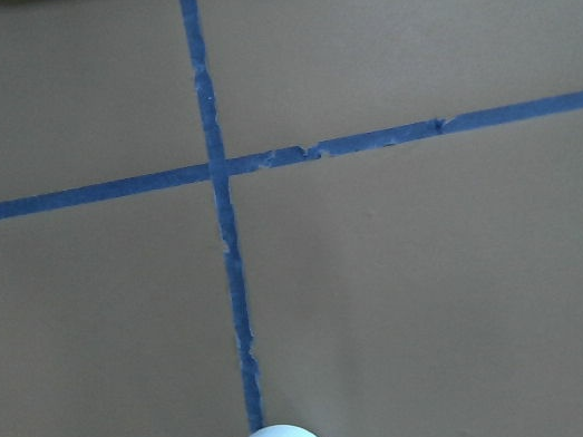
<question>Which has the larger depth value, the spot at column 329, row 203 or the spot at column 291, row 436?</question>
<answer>The spot at column 329, row 203.</answer>
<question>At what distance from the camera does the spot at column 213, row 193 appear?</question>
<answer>29.5 cm.</answer>
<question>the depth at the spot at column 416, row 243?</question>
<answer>28.4 cm.</answer>
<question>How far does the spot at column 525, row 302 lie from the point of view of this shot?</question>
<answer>27.6 cm.</answer>
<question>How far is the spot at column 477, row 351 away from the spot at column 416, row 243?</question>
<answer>6.7 cm.</answer>
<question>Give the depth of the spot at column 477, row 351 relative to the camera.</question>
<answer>27.4 cm.</answer>
